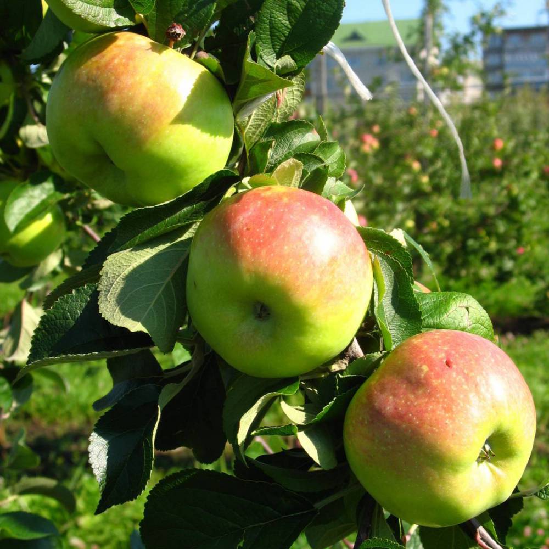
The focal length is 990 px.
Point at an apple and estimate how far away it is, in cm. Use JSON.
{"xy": [440, 429], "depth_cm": 41.2}
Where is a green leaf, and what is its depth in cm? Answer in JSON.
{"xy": [124, 446], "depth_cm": 43.5}
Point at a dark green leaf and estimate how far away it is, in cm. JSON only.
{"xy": [79, 333], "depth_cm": 44.0}
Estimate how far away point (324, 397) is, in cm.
44.3
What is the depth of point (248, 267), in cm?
41.0
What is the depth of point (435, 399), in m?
0.418
